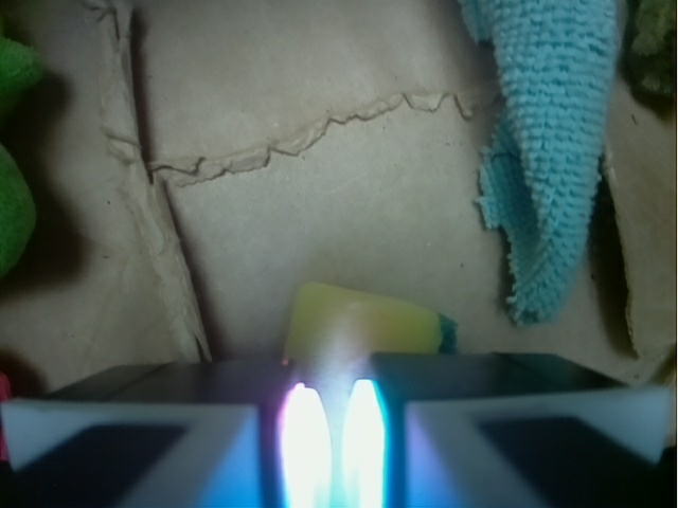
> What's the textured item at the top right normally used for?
Wiping and cleaning
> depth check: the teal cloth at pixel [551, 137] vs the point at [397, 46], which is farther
The point at [397, 46].
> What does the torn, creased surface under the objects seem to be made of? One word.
Cardboard
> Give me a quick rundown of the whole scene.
The gripper's two jaws are at the bottom of the view, over worn brown cardboard with torn ridges. A pale yellow piece with a dark teal end lies just beyond the jaws, and a bunched light-blue cloth is at the upper right. Fuzzy green shapes are partly visible on the left edge, with a bit of something red below them.
